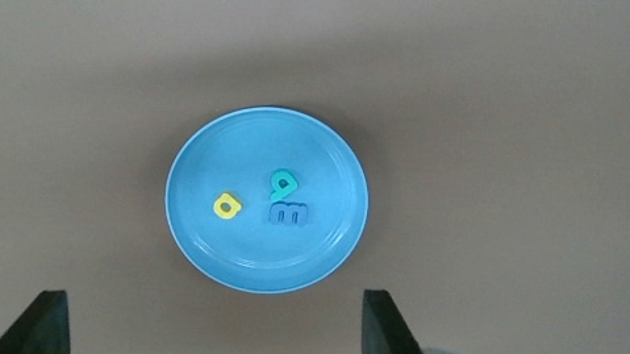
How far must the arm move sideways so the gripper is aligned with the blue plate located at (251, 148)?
right by 0.013 m

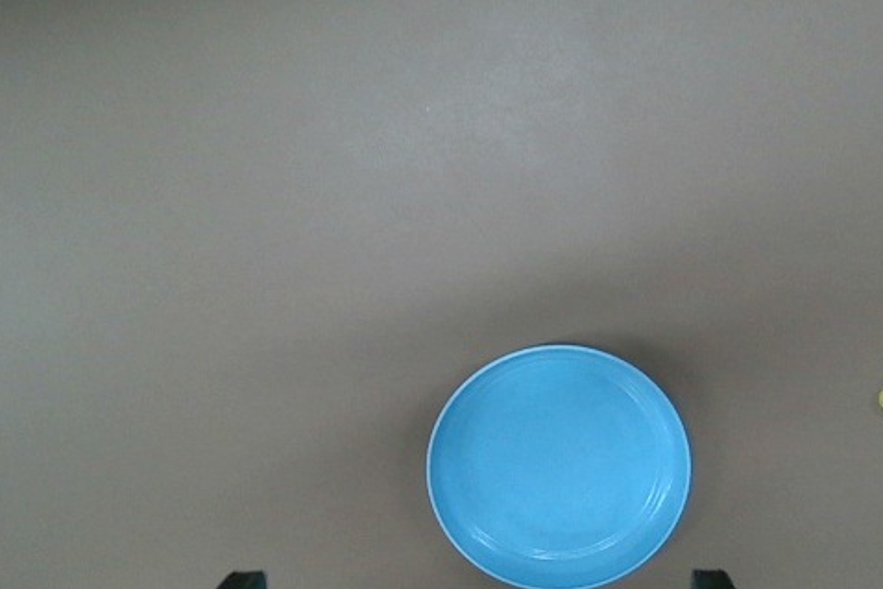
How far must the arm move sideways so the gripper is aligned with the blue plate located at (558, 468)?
right by 0.034 m

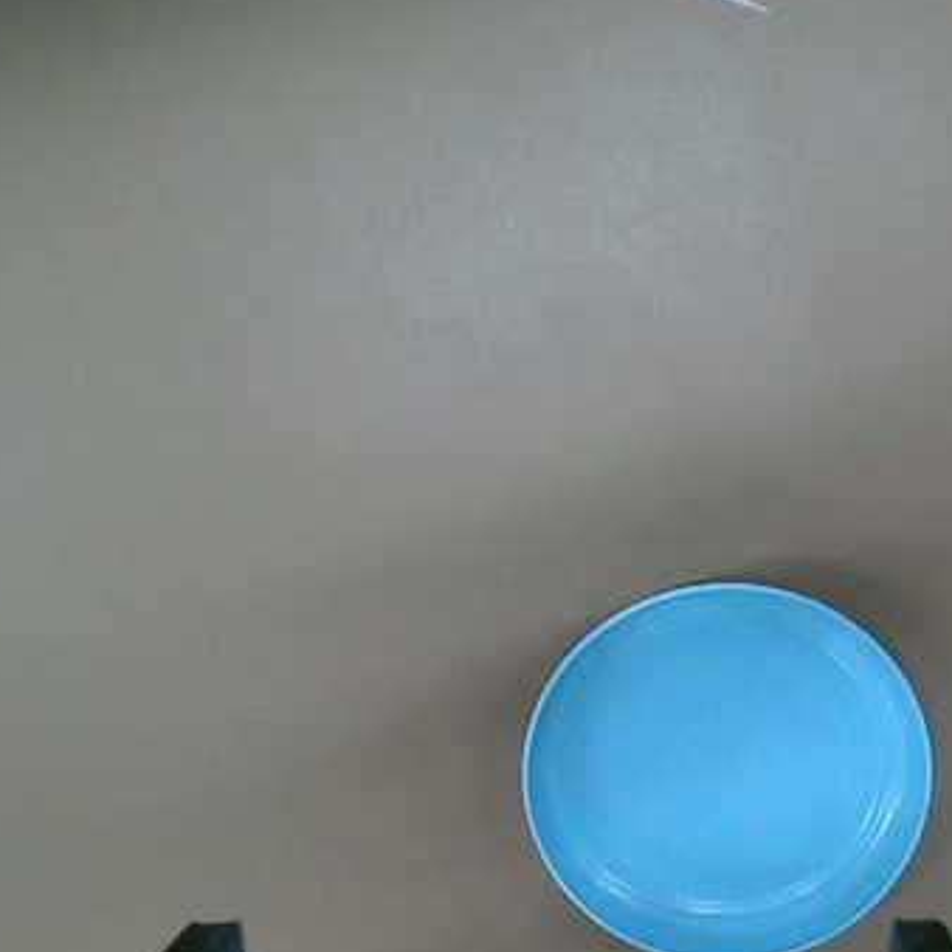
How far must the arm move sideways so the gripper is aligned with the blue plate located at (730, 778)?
right by 0.055 m

